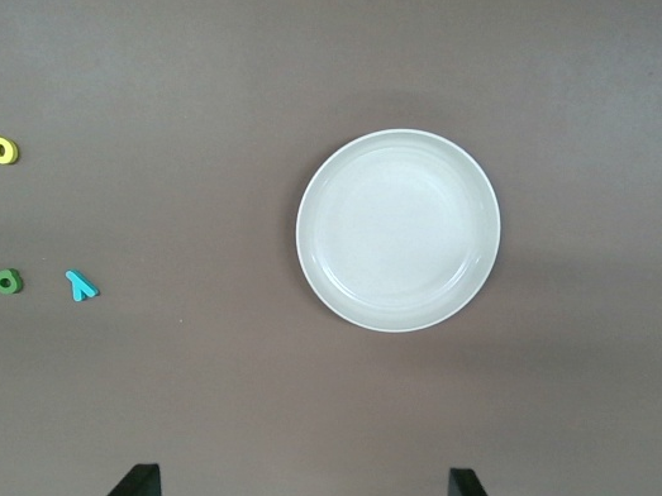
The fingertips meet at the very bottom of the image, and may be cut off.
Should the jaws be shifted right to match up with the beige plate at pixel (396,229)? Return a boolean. true
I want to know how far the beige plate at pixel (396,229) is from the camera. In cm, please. 49.0 cm
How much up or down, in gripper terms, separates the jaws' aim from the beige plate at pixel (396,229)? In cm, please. up: 9.2 cm
